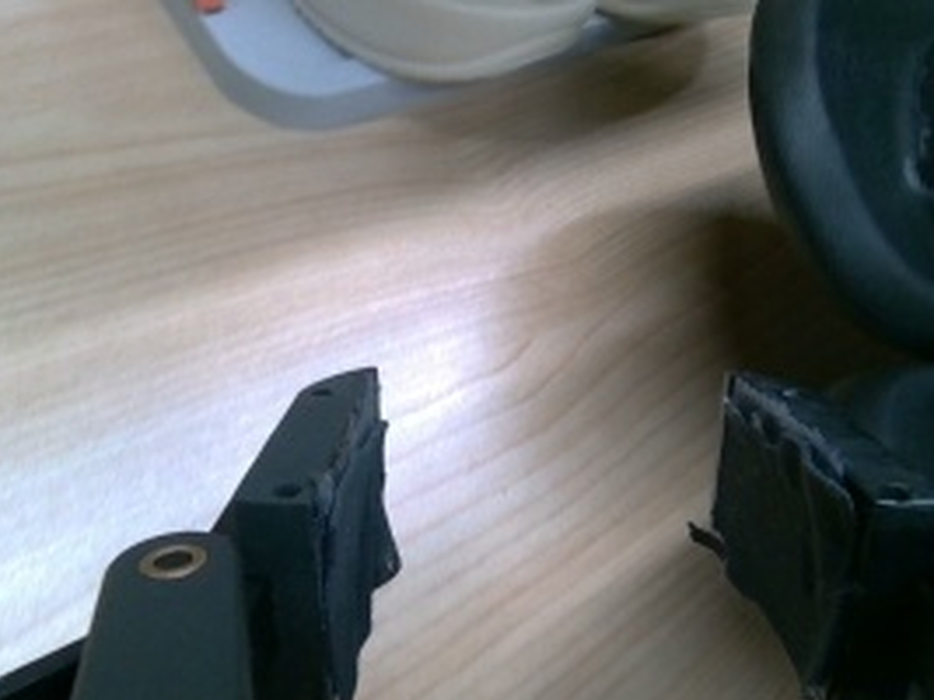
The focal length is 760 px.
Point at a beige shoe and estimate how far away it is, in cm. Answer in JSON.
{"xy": [428, 40], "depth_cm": 18.6}
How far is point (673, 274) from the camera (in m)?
0.23
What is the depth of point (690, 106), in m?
0.26
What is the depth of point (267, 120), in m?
0.19
